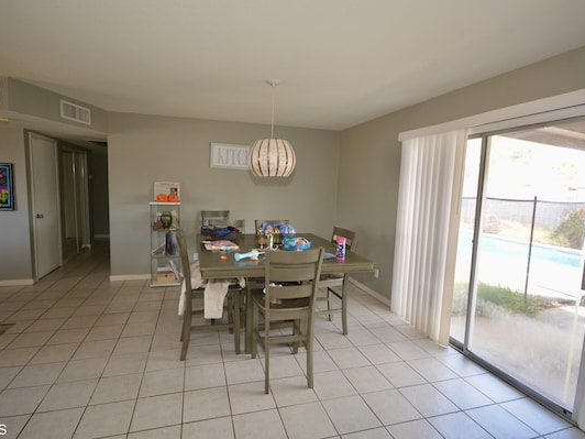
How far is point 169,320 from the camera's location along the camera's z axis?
3243mm

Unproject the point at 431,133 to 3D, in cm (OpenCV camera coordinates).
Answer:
(137, -85, 312)

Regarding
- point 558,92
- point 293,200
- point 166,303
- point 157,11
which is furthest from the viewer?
point 293,200

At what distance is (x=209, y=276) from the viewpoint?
2266 mm

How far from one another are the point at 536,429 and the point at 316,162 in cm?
403

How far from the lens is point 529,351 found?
100 inches

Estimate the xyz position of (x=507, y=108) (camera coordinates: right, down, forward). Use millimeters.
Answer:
(1632, -847, 2423)

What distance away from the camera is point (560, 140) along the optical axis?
229 cm

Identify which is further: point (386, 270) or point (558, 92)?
point (386, 270)

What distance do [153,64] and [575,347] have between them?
377 cm

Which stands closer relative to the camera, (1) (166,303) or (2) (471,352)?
(2) (471,352)

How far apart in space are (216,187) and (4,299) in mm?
2907

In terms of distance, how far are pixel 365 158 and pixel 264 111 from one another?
159 cm

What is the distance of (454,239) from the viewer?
9.62 ft

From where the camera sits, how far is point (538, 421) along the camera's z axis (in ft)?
6.91

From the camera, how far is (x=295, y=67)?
250cm

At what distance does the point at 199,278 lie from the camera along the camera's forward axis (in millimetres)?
2682

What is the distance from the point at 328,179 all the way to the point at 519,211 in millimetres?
3005

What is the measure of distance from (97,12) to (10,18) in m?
0.58

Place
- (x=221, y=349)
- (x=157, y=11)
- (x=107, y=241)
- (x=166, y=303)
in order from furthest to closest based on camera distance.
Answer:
1. (x=107, y=241)
2. (x=166, y=303)
3. (x=221, y=349)
4. (x=157, y=11)

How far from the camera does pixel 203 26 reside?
6.07 ft

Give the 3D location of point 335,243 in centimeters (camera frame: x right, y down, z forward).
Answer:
(47, 27, 344)

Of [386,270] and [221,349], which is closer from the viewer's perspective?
[221,349]
